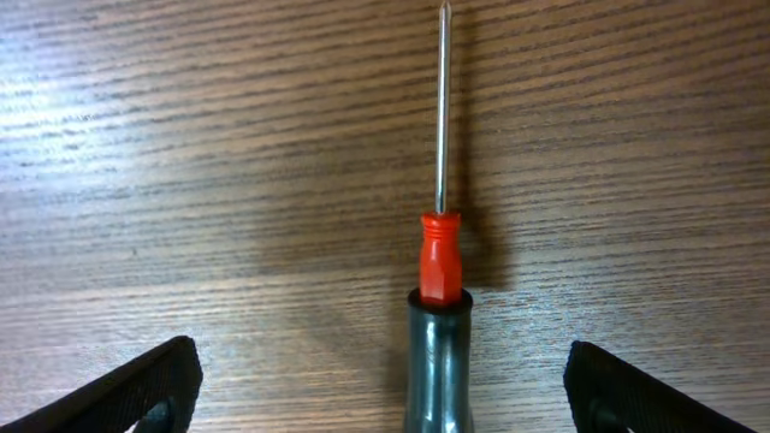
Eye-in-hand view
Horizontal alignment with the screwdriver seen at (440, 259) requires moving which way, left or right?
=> right
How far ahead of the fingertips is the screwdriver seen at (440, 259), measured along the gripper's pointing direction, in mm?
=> roughly 15 millimetres
